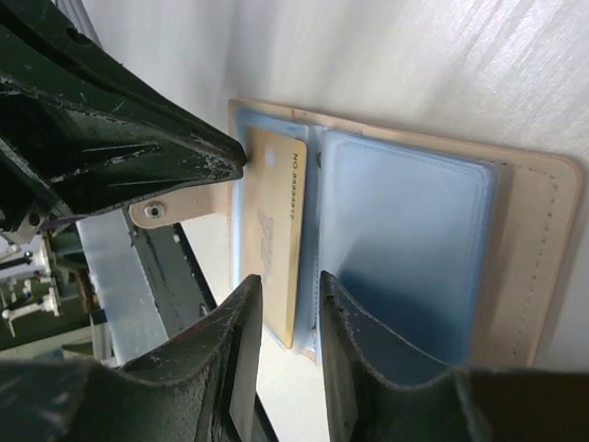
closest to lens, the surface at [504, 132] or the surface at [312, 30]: the surface at [504, 132]
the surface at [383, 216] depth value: 12.5 centimetres
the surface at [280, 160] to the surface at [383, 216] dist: 5.5 centimetres
